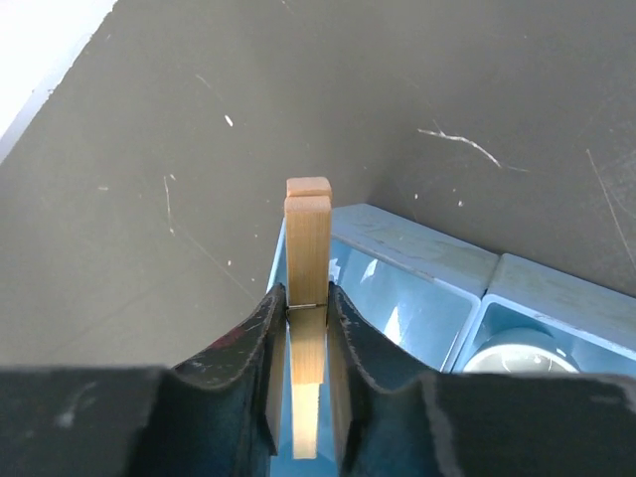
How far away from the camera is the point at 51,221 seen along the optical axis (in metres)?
0.347

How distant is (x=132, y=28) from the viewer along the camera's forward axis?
0.854 feet

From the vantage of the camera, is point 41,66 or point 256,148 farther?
point 41,66

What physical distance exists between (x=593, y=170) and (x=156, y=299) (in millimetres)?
286

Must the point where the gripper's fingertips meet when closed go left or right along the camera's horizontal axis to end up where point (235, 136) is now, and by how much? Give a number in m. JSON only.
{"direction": "left", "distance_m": 0.047}

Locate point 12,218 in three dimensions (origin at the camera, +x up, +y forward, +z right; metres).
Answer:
(0.023, 0.378, -0.300)

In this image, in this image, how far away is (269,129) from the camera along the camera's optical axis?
225 millimetres

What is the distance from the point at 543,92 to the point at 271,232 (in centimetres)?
15.5

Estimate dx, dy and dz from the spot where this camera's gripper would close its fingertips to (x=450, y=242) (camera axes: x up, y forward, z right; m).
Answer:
(0.020, 0.026, 0.064)

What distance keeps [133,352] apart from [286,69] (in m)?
0.258

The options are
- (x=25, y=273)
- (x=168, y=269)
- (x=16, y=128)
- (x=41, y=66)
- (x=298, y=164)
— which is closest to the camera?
(x=298, y=164)

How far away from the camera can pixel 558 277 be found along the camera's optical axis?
15.9 cm

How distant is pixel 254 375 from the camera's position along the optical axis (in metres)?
0.070

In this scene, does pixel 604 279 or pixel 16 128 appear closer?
pixel 604 279

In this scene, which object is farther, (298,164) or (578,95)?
(298,164)

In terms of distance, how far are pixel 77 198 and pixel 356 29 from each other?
26.6cm

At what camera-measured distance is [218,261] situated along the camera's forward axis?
26.2cm

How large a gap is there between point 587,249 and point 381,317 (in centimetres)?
10.1

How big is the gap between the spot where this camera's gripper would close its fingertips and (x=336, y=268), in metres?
0.063

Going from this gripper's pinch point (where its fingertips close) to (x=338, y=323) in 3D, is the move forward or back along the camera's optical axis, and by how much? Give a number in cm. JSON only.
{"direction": "back", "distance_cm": 4.4}

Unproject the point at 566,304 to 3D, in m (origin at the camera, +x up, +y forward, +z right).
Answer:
(-0.020, 0.125, 0.081)

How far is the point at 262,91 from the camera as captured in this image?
22.3 cm

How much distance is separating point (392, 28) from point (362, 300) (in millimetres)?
138

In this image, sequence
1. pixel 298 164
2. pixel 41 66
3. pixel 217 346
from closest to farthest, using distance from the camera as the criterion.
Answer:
pixel 217 346, pixel 298 164, pixel 41 66

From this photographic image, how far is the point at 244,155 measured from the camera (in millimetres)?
237

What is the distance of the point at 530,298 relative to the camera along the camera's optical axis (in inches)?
4.80

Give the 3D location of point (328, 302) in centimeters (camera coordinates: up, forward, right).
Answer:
(-2.0, 12.7, 0.3)
